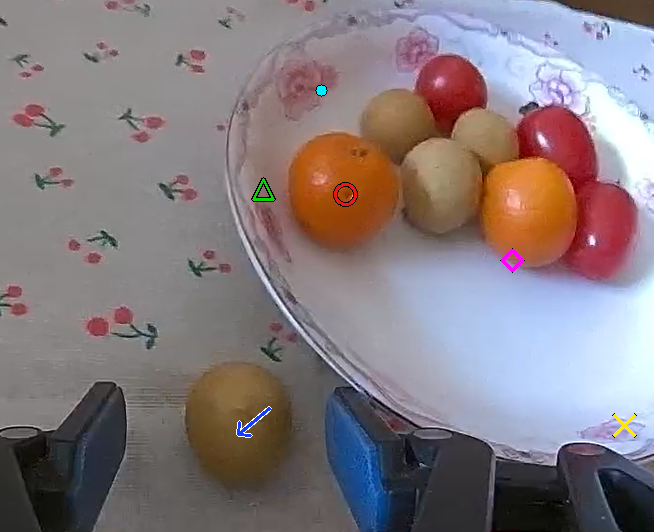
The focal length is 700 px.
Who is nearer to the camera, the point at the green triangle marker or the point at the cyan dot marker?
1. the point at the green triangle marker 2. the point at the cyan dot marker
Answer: 1.
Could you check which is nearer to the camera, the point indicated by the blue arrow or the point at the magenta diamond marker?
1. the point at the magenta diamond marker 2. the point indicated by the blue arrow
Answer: 2.
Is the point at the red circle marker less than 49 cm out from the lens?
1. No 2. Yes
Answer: 2.
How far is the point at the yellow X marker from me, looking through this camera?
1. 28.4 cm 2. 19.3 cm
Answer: 2.
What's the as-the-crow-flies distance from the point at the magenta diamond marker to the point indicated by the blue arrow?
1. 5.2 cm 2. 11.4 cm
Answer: 2.
